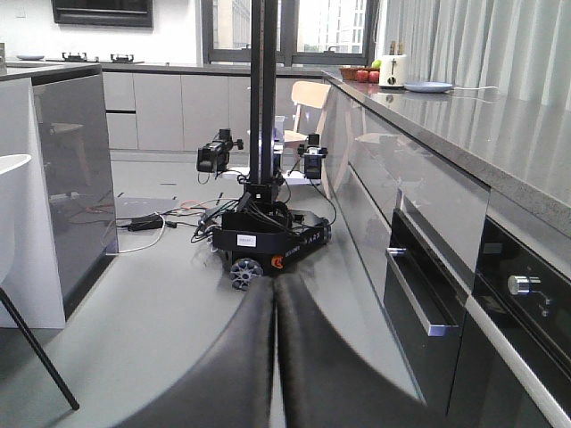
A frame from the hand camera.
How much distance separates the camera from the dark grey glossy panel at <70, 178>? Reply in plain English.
The image puts the dark grey glossy panel at <70, 178> at a depth of 1.70 m.
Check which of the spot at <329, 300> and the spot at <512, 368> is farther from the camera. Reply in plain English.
Of the spot at <329, 300> and the spot at <512, 368>, the more distant from the viewpoint is the spot at <329, 300>.
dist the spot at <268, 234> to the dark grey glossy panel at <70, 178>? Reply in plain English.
The segment joining the spot at <268, 234> and the dark grey glossy panel at <70, 178> has a length of 0.82 m.
